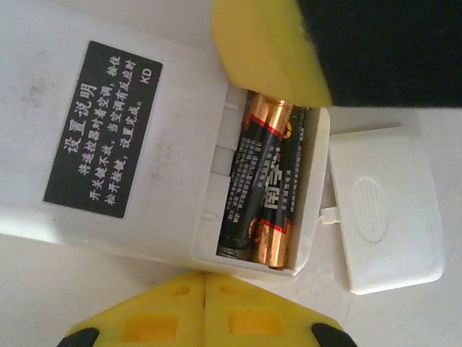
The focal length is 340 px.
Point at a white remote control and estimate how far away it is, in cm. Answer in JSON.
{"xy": [51, 128], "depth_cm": 7.4}
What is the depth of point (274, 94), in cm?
6.1
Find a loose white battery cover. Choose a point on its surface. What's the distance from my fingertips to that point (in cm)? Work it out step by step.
Where the fingertips would meet: pixel (205, 289), depth: about 9.4 cm
Loose white battery cover: pixel (382, 206), depth: about 10.3 cm
Ahead = object depth - fingertip depth = 10.3 - 9.4 = 0.9 cm
Right of the fingertips: about 5.4 cm
Down from the fingertips: about -2.1 cm
Distance = sqrt(ahead^2 + right^2 + down^2) = sqrt(0.9^2 + 5.4^2 + (-2.1)^2) = 5.9 cm
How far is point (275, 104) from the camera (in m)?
0.09
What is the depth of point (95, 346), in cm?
5.8
